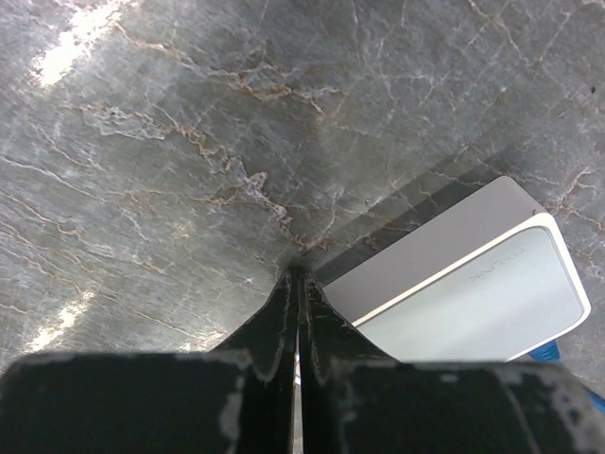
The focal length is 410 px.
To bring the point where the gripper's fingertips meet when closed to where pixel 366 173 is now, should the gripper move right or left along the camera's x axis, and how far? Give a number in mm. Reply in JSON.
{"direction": "right", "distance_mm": 21}

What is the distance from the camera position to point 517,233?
0.12 m

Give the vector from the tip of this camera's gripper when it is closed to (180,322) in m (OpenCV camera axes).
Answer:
(-0.046, 0.017, 0.007)

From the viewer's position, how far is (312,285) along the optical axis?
125 mm

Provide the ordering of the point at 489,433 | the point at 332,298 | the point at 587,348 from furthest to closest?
the point at 587,348 → the point at 332,298 → the point at 489,433

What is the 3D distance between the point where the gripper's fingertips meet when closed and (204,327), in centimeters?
4.4

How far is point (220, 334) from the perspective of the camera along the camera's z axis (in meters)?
0.16

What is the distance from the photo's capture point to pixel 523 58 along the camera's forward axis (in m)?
0.11

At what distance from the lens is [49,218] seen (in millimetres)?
122

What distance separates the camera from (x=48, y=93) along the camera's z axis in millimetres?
102

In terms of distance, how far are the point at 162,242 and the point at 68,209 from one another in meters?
0.03

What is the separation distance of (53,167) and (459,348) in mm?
147

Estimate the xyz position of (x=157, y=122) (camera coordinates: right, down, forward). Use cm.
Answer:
(-3.9, -2.8, 11.0)

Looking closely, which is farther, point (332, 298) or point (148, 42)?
point (332, 298)

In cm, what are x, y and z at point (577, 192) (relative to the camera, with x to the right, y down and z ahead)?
(9.8, -1.2, 14.5)

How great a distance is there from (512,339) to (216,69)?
5.46 inches

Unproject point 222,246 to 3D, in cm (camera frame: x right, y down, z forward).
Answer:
(-2.7, 0.6, 13.8)

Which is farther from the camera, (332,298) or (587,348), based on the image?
(587,348)

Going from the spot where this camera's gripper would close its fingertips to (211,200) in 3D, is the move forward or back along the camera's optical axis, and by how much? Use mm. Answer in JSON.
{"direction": "back", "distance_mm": 23}

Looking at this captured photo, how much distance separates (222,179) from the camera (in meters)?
0.12

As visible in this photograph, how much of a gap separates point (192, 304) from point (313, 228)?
5.4cm

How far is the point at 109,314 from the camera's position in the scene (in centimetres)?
14.9

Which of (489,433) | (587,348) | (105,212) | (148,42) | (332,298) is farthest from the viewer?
(587,348)

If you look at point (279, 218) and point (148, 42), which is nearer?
point (148, 42)

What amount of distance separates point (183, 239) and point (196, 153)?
0.03 metres

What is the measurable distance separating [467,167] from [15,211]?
139mm

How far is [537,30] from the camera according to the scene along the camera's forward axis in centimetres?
10.9
